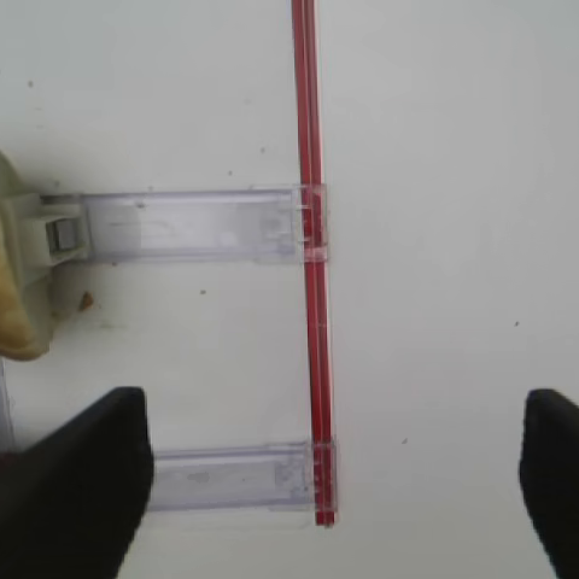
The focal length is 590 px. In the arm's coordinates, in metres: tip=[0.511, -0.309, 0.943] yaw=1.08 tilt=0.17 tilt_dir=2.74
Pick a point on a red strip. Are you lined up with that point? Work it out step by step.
Red strip: at (311, 163)
Spot straight below the gripper: (339, 261)
Error right in the picture ~ -0.014 m
Error up in the picture ~ 0.049 m
Picture right, in the arm's axes = (cos(yaw), sin(yaw)) = (cos(1.08), sin(1.08)) = (0.471, 0.882)
Picture up, in the arm's axes = (-sin(yaw), cos(yaw)) = (-0.882, 0.471)
Move = error right * picture right + error up * picture up = -0.014 * (0.471, 0.882) + 0.049 * (-0.882, 0.471) = (-0.050, 0.011) m
New position = tip + move = (0.511, -0.309) + (-0.050, 0.011) = (0.461, -0.298) m
Distance to move = sqrt((-0.050)**2 + 0.011**2) = 0.051 m
Lined up (within 0.02 m)? 0.051 >= 0.02, so no
